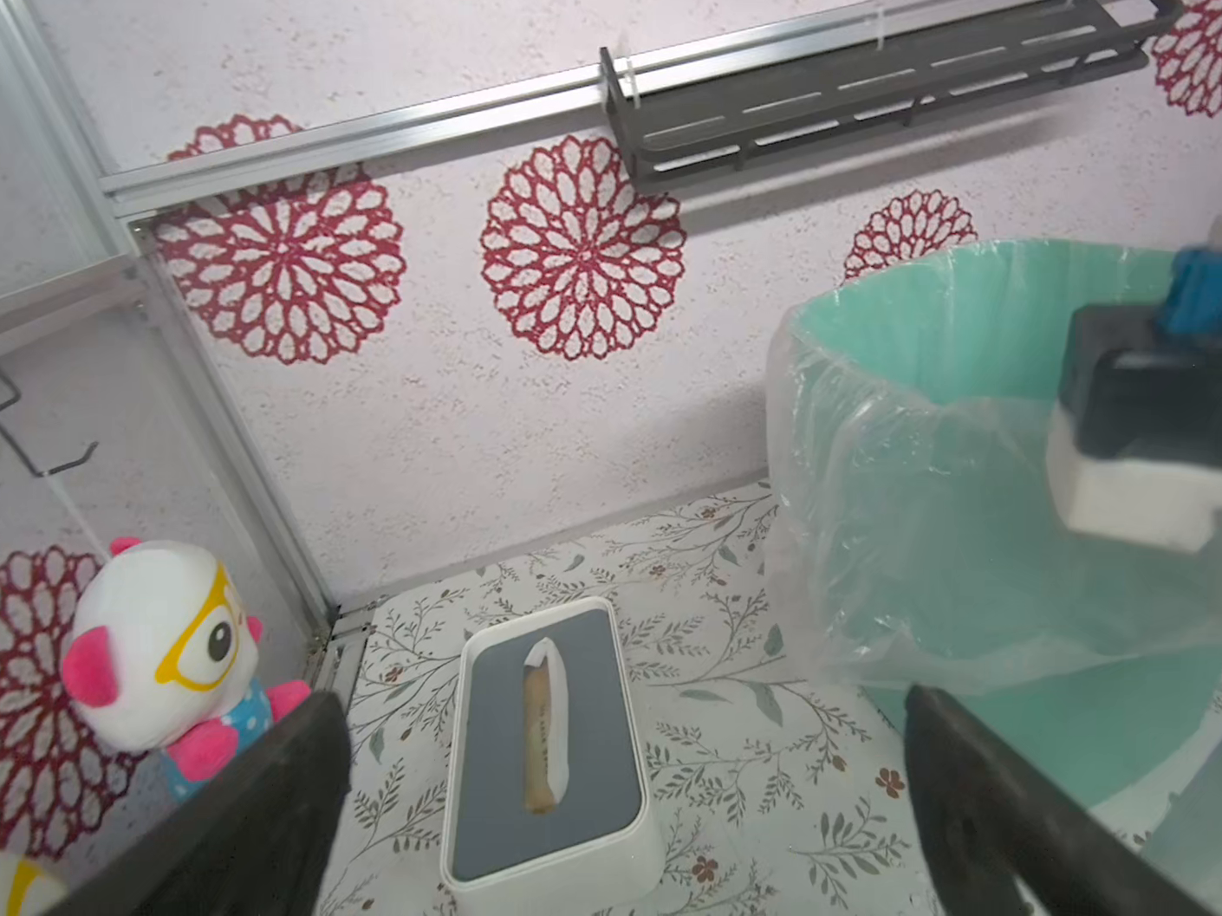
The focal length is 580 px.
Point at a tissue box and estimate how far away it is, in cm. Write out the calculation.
Location: (497, 758)
Endpoints: (448, 784), (638, 743)
Span in the image = sqrt((638 - 448)^2 + (784 - 743)^2) = 194 px
True span ≈ 12.3 cm
Distance from the camera = focal length * true span / span in the image = 580 * 12.3 / 194 = 36.8 cm
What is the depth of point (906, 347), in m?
0.394
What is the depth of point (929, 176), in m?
0.621
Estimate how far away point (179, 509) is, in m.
0.495
